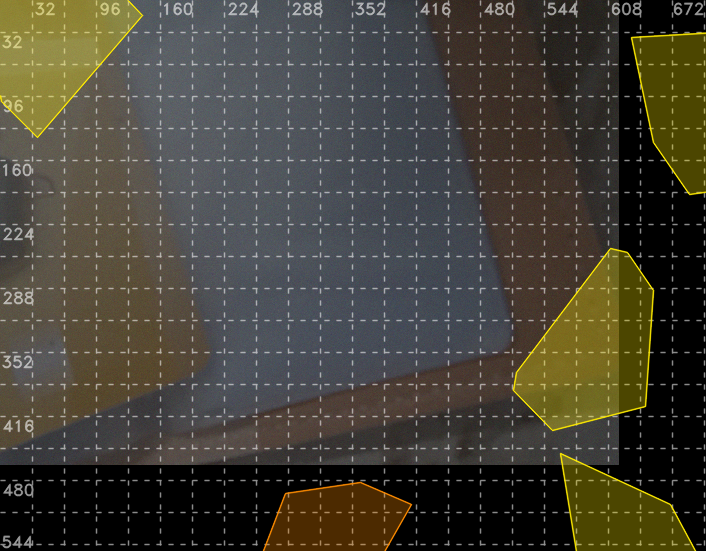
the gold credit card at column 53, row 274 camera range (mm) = 106
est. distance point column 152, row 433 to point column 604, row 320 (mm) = 82
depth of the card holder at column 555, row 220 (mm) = 92
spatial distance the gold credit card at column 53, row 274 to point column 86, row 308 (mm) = 8
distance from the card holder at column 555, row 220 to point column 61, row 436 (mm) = 99
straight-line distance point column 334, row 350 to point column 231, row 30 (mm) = 55
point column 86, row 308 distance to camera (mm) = 105
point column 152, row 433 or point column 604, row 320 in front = point column 604, row 320
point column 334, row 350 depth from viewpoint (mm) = 101
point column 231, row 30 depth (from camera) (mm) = 105
